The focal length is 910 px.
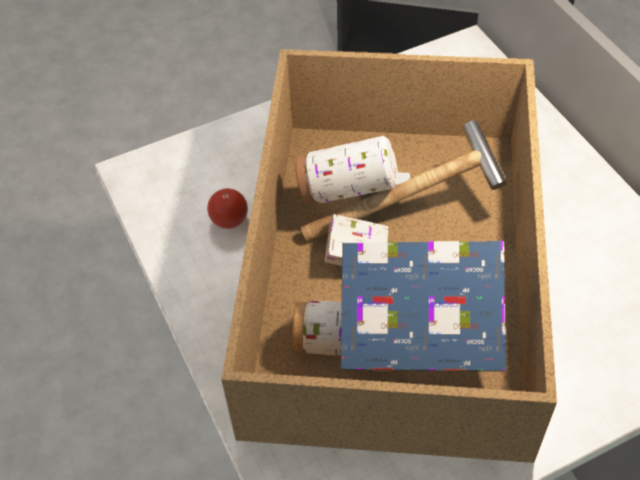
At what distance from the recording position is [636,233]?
143.1 centimetres

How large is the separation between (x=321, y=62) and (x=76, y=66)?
183.2 cm

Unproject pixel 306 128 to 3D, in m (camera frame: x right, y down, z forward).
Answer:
(-0.023, -0.194, 1.586)

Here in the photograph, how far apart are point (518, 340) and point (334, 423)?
0.319m

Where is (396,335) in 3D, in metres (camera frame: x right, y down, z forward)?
(0.100, 0.124, 1.189)

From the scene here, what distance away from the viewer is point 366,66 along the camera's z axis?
146.1 cm

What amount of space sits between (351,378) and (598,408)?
341mm

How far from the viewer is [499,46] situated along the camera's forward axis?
171.9 centimetres

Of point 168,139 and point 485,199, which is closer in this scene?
point 485,199

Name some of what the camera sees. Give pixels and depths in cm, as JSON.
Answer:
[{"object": "box", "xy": [423, 306], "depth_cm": 119.0}, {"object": "hammer", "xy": [422, 182], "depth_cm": 140.0}]

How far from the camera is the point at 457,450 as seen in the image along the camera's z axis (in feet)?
3.926

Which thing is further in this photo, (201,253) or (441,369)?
(201,253)

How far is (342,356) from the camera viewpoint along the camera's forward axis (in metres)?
1.194

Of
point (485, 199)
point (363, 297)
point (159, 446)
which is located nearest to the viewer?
point (363, 297)

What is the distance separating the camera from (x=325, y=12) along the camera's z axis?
10.524 feet

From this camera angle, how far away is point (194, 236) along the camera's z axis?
1453 mm

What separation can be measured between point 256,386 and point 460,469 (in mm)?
305

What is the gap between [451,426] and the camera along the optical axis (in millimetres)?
1144
